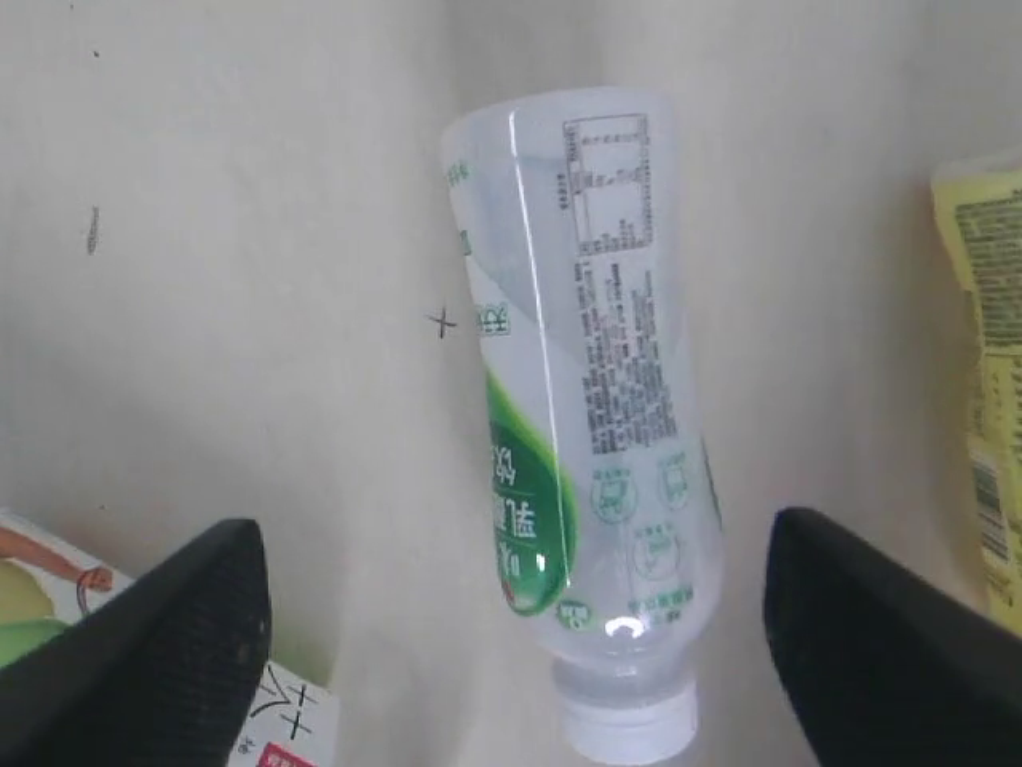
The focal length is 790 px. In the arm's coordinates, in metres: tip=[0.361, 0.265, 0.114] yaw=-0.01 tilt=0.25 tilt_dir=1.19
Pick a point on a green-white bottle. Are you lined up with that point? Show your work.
Green-white bottle: pixel (585, 401)
Spot straight below the gripper: (467, 402)
Error right in the image ~ 0.023 m
Error up in the image ~ 0.014 m
Image right, in the arm's axes = (cos(yaw), sin(yaw)) = (cos(-0.01), sin(-0.01)) = (1.000, -0.010)
Image up, in the arm's axes = (-sin(yaw), cos(yaw)) = (0.010, 1.000)
Move = error right * image right + error up * image up = 0.023 * (1.000, -0.010) + 0.014 * (0.010, 1.000) = (0.023, 0.014) m
Goal = tip + move = (0.361, 0.265) + (0.023, 0.014) = (0.384, 0.279) m
Distance to move = sqrt(0.023**2 + 0.014**2) = 0.027 m
Lined up (within 0.02 m)? 0.027 >= 0.02, so no
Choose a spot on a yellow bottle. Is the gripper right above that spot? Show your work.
Yellow bottle: pixel (994, 446)
Spot straight below the gripper: (467, 402)
Error right in the image ~ 0.161 m
Error up in the image ~ -0.007 m
Image right, in the arm's axes = (cos(yaw), sin(yaw)) = (cos(-0.01), sin(-0.01)) = (1.000, -0.010)
Image up, in the arm's axes = (-sin(yaw), cos(yaw)) = (0.010, 1.000)
Move = error right * image right + error up * image up = 0.161 * (1.000, -0.010) + (-0.007) * (0.010, 1.000) = (0.161, -0.009) m
Goal = tip + move = (0.361, 0.265) + (0.161, -0.009) = (0.522, 0.256) m
Distance to move = sqrt(0.161**2 + (-0.009)**2) = 0.161 m
Lined up (within 0.02 m)? 0.161 >= 0.02, so no
